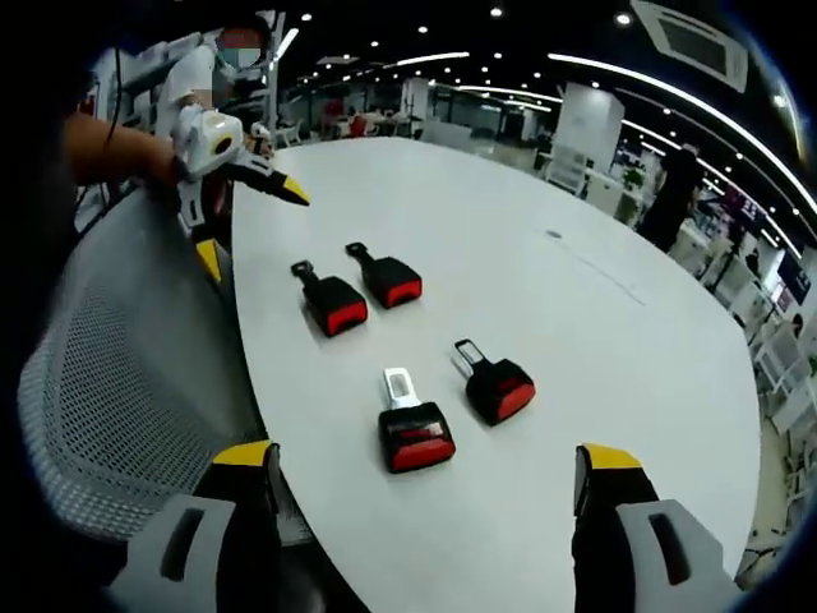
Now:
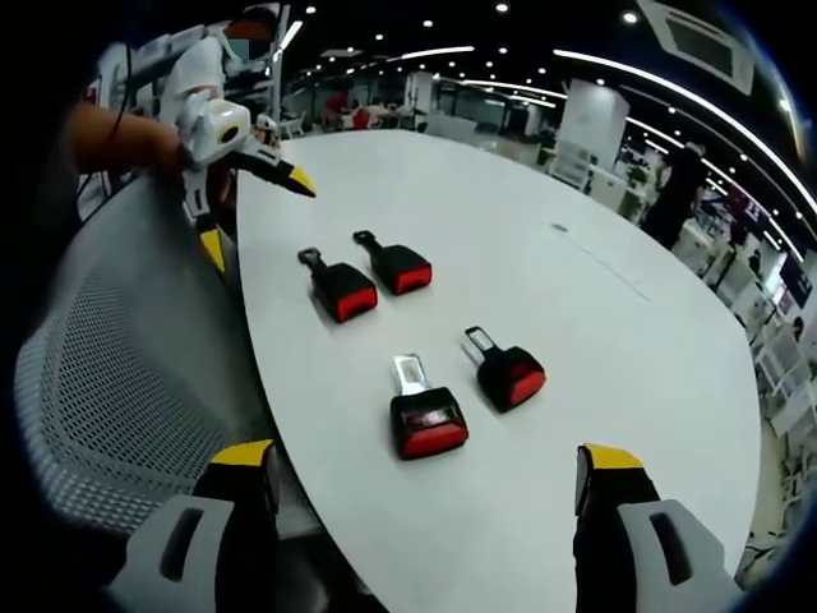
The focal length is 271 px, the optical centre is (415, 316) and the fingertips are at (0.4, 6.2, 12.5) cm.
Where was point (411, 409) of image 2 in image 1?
[399, 423]
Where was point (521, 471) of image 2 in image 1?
[511, 484]
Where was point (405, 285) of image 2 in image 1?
[395, 298]
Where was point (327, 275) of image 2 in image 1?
[318, 288]
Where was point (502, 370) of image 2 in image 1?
[490, 384]
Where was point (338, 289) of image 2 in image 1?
[329, 302]
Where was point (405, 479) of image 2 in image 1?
[394, 492]
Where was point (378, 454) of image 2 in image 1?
[367, 467]
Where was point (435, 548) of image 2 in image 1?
[425, 559]
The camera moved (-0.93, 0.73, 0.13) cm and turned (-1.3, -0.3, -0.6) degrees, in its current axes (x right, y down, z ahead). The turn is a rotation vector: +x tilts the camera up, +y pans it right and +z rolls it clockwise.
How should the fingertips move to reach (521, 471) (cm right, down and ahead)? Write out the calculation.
Same point in image 1: (511, 484)
Lens distortion: too large to triangulate
Estimated depth ~ 18.3 cm
Right of the camera ~ 8.6 cm
Down from the camera ~ 12.7 cm
Offset = (right, down, depth) - fingertips = (8.6, 12.7, 18.3) - (0.4, 6.2, 12.5) = (8.2, 6.5, 5.8) cm
Between the fingers? no
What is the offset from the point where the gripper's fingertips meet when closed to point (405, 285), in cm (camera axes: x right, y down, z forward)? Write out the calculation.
Same point in image 1: (395, 298)
Lens distortion: small
Corrected for the turn = (395, 298) rotated by (1.3, 0.3, 0.6) degrees = (397, 292)
Shift in x = 397 - 405 = -8 px, too small to triangulate
Estimated depth ~ 30.8 cm
Right of the camera = (x - centre x) * depth / focal length = (405 - 415) * 30.8 / 271 = -1.1 cm
Down from the camera = (y - centre y) * depth / focal length = (285 - 316) * 30.8 / 271 = -3.5 cm
Offset = (right, down, depth) - fingertips = (-1.1, -3.5, 30.8) - (0.4, 6.2, 12.5) = (-1.5, -9.7, 18.3) cm
Between the fingers? no
